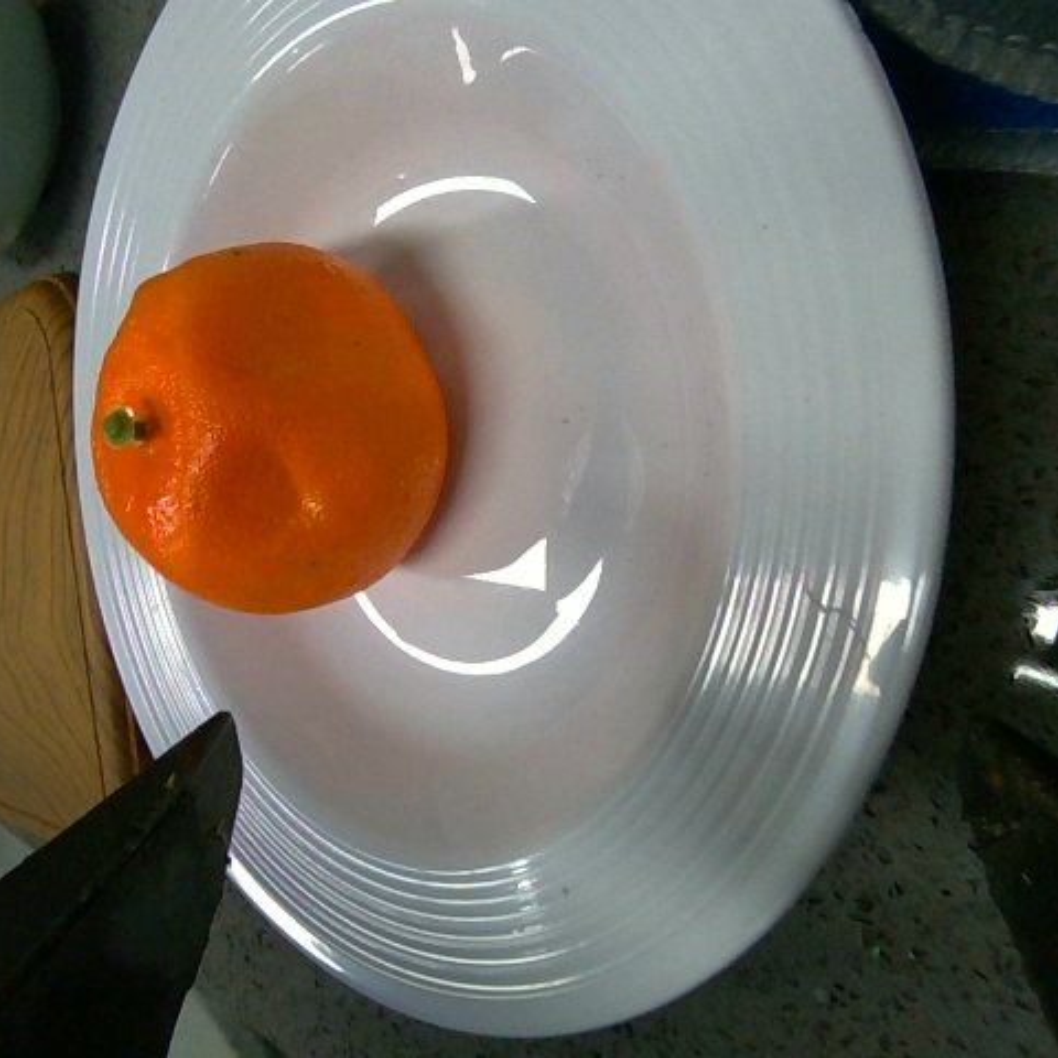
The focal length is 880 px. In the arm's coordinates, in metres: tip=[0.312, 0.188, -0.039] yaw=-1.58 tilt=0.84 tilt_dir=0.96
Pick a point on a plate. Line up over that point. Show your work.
Plate: pixel (560, 761)
Going straight down, the gripper lands at: (720, 685)
Gap right in the image ≈ -0.039 m
Gap up in the image ≈ -0.023 m
Image right, in the arm's axes = (cos(yaw), sin(yaw)) = (cos(-1.58), sin(-1.58)) = (-0.009, -1.000)
Image up, in the arm's axes = (-sin(yaw), cos(yaw)) = (1.000, -0.009)
Move = gap right * image right + gap up * image up = -0.039 * (-0.009, -1.000) + (-0.023) * (1.000, -0.009) = (-0.023, 0.039) m
New position = tip + move = (0.312, 0.188) + (-0.023, 0.039) = (0.289, 0.227) m
Length of the move = sqrt((-0.023)^2 + 0.039^2) = 0.045 m
Lined up before the move (within 0.02 m)? 0.045 >= 0.02, so no
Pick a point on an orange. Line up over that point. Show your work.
Orange: pixel (272, 441)
Going straight down, the gripper lands at: (720, 685)
Gap right in the image ≈ -0.075 m
Gap up in the image ≈ 0.034 m
Image right, in the arm's axes = (cos(yaw), sin(yaw)) = (cos(-1.58), sin(-1.58)) = (-0.009, -1.000)
Image up, in the arm's axes = (-sin(yaw), cos(yaw)) = (1.000, -0.009)
Move = gap right * image right + gap up * image up = -0.075 * (-0.009, -1.000) + 0.034 * (1.000, -0.009) = (0.035, 0.075) m
New position = tip + move = (0.312, 0.188) + (0.035, 0.075) = (0.347, 0.263) m
Length of the move = sqrt(0.035^2 + 0.075^2) = 0.083 m
Lined up before the move (within 0.02 m)? 0.083 >= 0.02, so no
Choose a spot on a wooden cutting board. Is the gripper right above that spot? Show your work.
Wooden cutting board: pixel (3, 704)
Going straight down, the gripper lands at: (720, 685)
Gap right in the image ≈ -0.334 m
Gap up in the image ≈ -0.073 m
Image right, in the arm's axes = (cos(yaw), sin(yaw)) = (cos(-1.58), sin(-1.58)) = (-0.009, -1.000)
Image up, in the arm's axes = (-sin(yaw), cos(yaw)) = (1.000, -0.009)
Move = gap right * image right + gap up * image up = -0.334 * (-0.009, -1.000) + (-0.073) * (1.000, -0.009) = (-0.070, 0.335) m
New position = tip + move = (0.312, 0.188) + (-0.070, 0.335) = (0.242, 0.523) m
Length of the move = sqrt((-0.070)^2 + 0.335^2) = 0.342 m
Lined up (within 0.02 m)? 0.342 >= 0.02, so no
